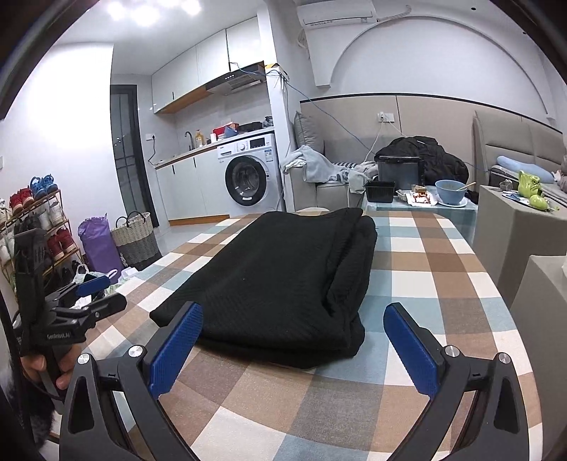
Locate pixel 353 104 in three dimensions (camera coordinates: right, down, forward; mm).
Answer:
(650, -1525, 1937)

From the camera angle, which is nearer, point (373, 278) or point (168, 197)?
point (373, 278)

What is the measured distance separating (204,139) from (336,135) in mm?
1716

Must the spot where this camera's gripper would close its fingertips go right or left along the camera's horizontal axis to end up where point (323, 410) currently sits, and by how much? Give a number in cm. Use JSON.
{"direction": "right", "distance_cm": 2.4}

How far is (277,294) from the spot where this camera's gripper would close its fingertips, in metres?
0.125

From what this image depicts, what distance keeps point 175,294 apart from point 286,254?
185mm

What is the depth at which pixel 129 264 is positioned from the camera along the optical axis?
1.319 metres

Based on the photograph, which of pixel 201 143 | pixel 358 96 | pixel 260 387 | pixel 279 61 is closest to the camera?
pixel 260 387

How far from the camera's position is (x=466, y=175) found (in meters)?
1.148

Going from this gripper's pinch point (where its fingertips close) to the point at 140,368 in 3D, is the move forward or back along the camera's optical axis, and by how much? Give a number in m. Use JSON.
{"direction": "back", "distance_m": 0.075}

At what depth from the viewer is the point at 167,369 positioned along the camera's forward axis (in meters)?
0.064

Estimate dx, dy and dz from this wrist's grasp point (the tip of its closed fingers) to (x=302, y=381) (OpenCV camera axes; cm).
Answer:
(0.7, 8.8, 4.1)

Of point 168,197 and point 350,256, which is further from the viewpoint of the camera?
point 168,197

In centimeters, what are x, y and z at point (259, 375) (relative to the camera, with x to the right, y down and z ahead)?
(-3.3, 12.5, 18.1)

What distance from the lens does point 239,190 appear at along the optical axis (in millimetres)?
2063

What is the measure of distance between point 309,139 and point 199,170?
1.299m

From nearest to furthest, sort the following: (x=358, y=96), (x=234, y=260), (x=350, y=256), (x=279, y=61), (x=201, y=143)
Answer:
(x=350, y=256) → (x=234, y=260) → (x=279, y=61) → (x=358, y=96) → (x=201, y=143)

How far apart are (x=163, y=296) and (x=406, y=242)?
0.467 metres

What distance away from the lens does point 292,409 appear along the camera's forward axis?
0.143m

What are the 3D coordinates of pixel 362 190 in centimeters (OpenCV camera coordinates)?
(49.1, -39.3, 146.5)

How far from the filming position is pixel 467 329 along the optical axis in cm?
17.1

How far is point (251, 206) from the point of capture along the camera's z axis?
6.964ft

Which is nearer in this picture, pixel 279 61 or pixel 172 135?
pixel 279 61

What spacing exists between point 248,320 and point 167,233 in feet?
9.016

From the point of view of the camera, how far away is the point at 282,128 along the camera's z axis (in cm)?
173.8

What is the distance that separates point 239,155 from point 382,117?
1556mm

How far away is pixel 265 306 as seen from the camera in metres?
0.233
